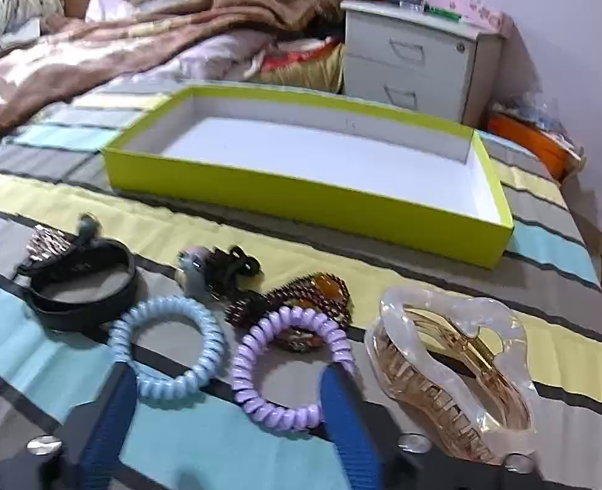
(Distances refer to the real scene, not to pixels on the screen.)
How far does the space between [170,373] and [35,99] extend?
27.13 inches

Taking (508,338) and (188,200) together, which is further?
(188,200)

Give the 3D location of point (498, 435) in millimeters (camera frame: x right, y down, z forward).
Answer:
(74, 63, 109)

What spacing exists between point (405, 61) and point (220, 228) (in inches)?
36.19

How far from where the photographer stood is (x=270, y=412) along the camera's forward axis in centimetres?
13.5

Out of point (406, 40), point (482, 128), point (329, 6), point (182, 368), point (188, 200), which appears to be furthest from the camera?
point (482, 128)

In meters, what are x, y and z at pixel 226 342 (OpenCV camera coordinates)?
(-0.033, 0.044, 0.165)

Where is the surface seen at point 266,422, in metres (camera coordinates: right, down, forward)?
(-0.011, 0.068, 0.135)

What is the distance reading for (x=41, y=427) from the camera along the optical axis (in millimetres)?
117

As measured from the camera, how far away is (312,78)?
1009mm

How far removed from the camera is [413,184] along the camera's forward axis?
11.10 inches

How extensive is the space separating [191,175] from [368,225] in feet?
0.369

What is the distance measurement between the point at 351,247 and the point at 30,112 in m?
0.639

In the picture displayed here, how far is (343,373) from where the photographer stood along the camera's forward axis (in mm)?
111

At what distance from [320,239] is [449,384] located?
122 mm

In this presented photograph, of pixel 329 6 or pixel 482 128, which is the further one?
pixel 482 128

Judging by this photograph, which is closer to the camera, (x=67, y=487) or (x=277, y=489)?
(x=67, y=487)

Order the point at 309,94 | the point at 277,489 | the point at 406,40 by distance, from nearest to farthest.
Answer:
1. the point at 277,489
2. the point at 309,94
3. the point at 406,40

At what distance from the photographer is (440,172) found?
30.4cm

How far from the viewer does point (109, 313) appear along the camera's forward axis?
0.159 m

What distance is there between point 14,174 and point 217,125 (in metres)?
0.199

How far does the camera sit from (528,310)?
19.5cm

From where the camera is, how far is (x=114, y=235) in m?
0.213
